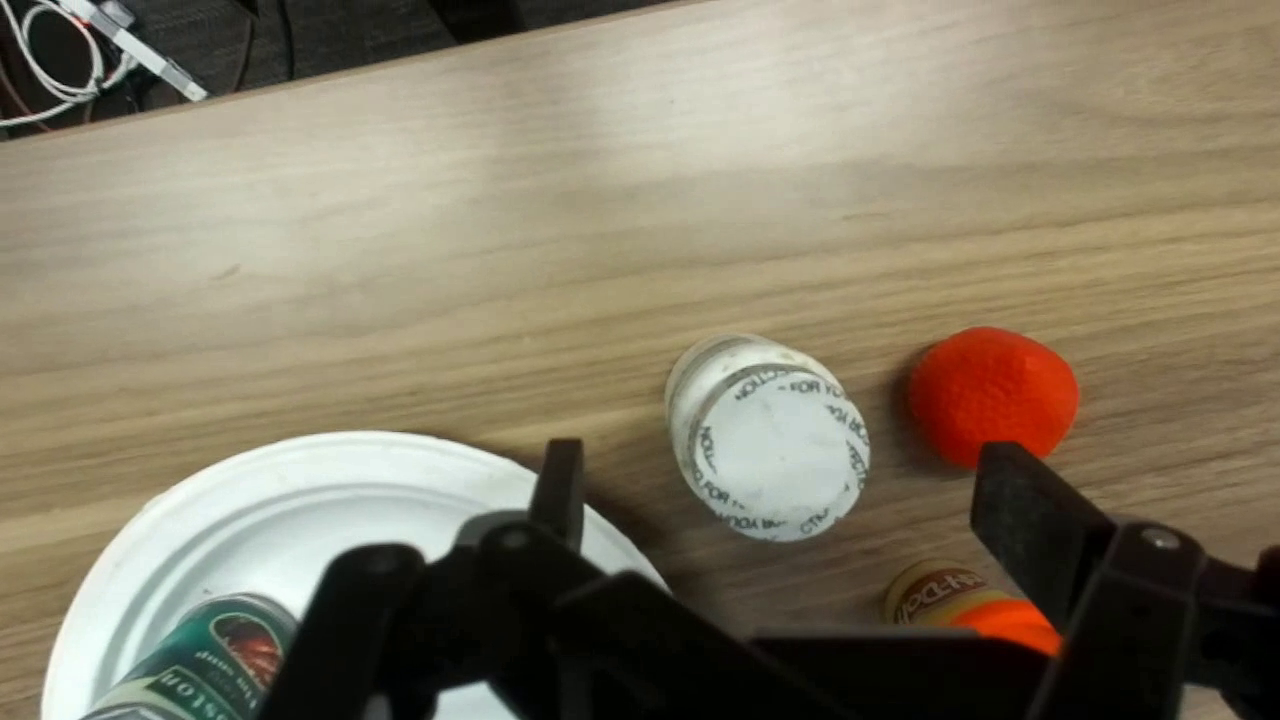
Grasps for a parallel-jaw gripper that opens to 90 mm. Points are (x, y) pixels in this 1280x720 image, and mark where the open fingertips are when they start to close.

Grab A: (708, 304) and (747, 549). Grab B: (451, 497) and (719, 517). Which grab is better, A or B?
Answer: A

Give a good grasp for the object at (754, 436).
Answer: [[663, 503], [850, 336]]

